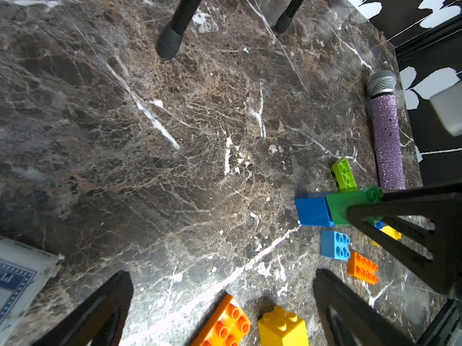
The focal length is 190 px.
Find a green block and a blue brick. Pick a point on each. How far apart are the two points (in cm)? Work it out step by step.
Green block: pixel (366, 196), depth ≈ 19.0 cm
Blue brick: pixel (335, 240), depth ≈ 25.2 cm
Difference in the image plane ≈ 6.3 cm
Depth difference = 25.2 - 19.0 = 6.2 cm
Total distance = sqrt(difference in the image plane^2 + depth difference^2) = sqrt(6.3^2 + 6.2^2) = 8.8 cm
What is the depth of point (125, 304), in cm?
9.1
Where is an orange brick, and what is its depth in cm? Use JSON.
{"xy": [225, 329], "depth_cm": 16.1}
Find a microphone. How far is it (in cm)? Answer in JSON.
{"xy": [381, 82], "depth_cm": 40.4}
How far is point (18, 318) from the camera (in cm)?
9.7
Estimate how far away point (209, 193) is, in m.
0.186
